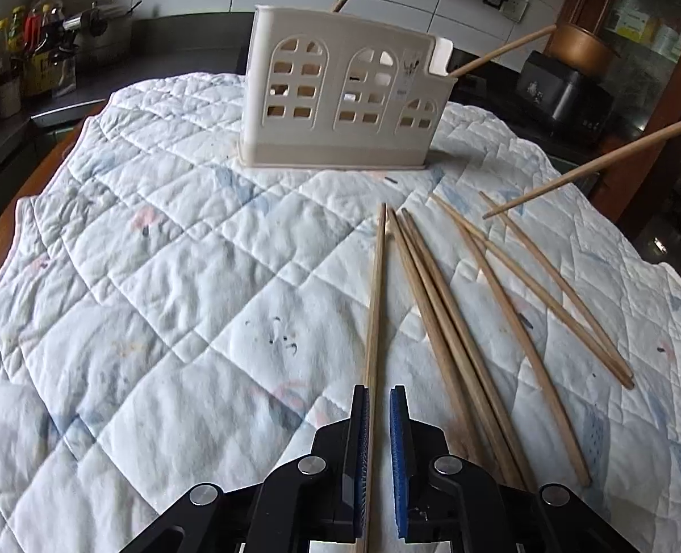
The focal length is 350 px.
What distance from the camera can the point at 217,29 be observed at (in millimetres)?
832

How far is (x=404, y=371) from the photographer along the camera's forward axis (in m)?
0.176

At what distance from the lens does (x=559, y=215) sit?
37.0cm

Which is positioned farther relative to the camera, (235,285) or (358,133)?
(358,133)

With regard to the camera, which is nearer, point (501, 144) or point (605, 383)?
point (605, 383)

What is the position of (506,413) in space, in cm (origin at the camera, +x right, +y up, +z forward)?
(9.0, -7.4, 16.5)

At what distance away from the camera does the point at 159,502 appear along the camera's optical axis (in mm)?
109

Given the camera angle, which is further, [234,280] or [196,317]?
[234,280]

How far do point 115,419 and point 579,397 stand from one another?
26.9 centimetres

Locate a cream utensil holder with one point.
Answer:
[344,95]

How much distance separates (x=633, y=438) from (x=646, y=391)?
0.059 meters

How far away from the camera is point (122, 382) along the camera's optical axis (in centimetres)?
14.3

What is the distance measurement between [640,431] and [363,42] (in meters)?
0.365

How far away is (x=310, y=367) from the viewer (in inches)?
6.65

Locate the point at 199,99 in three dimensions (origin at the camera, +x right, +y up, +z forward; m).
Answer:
(-0.204, 0.252, 0.423)

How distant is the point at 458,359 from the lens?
0.185 metres

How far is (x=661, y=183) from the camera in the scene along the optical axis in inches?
31.13

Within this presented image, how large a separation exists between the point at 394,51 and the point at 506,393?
272 mm
